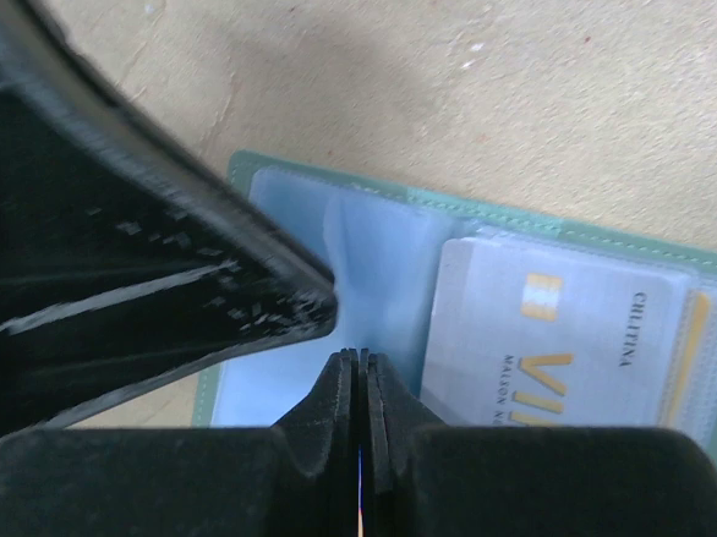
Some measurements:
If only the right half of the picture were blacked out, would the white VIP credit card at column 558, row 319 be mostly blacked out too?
yes
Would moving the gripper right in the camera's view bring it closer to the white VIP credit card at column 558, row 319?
yes
